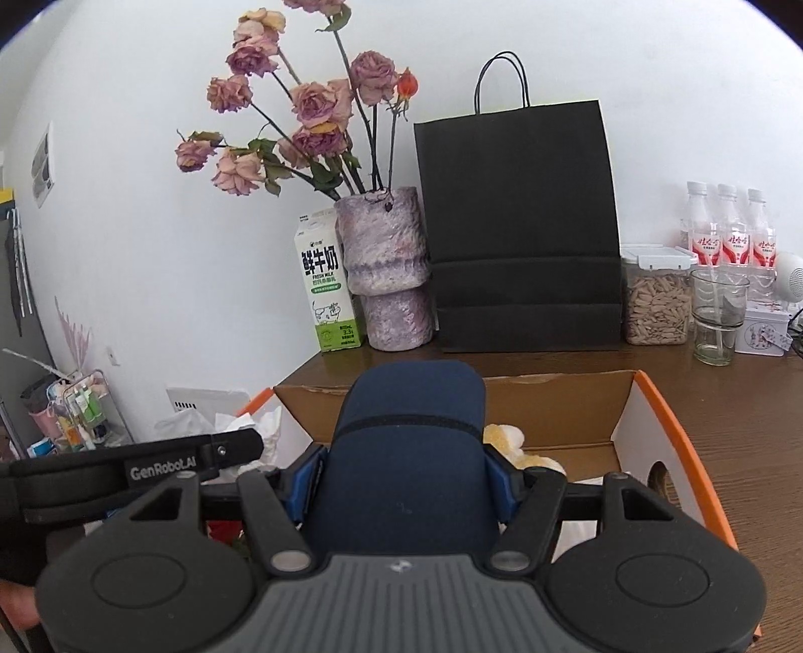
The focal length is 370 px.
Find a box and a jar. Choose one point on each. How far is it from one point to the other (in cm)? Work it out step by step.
Box: at (336, 311), depth ≈ 60.0 cm
Jar: at (656, 270), depth ≈ 38.5 cm
Difference across the image ≈ 43.4 cm
Depth difference = 60.0 - 38.5 = 21.5 cm
Total distance = √(difference across the image² + depth difference²) = √(43.4² + 21.5²) = 48.4 cm
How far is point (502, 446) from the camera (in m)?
0.232
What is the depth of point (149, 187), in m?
0.753
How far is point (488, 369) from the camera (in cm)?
46.5
